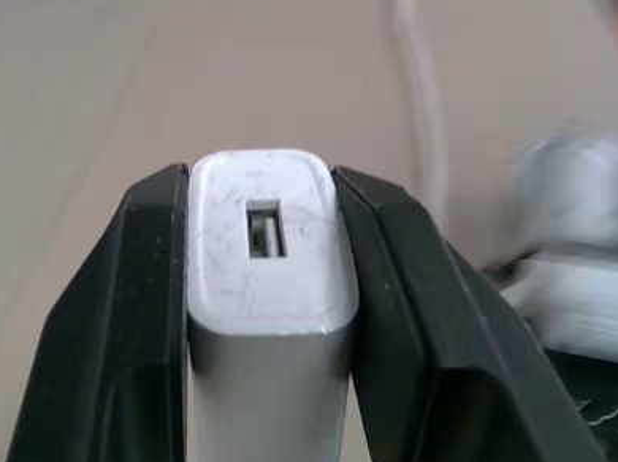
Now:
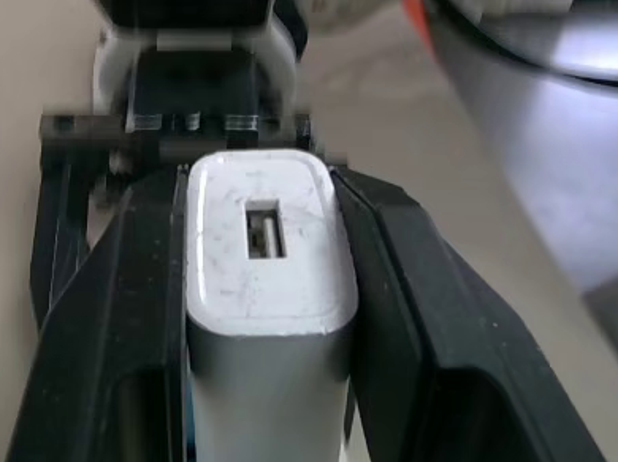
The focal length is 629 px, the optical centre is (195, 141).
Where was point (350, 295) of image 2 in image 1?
on the gripper
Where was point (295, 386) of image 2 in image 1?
on the gripper
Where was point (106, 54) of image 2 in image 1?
hidden
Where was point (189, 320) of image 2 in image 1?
on the gripper
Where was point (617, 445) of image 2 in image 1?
out of view
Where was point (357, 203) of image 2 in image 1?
on the gripper
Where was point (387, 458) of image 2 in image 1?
on the gripper
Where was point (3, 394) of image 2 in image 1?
out of view
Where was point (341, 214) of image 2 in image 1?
on the gripper
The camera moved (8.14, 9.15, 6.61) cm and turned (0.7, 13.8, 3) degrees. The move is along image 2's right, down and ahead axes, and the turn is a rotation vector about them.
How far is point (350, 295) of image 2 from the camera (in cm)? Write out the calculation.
Same point in image 1: it moves with the camera, so can't triangulate
Depth ≈ 7.7 cm
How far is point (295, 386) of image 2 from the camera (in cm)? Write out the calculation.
Same point in image 1: it moves with the camera, so can't triangulate
Depth ≈ 7.9 cm
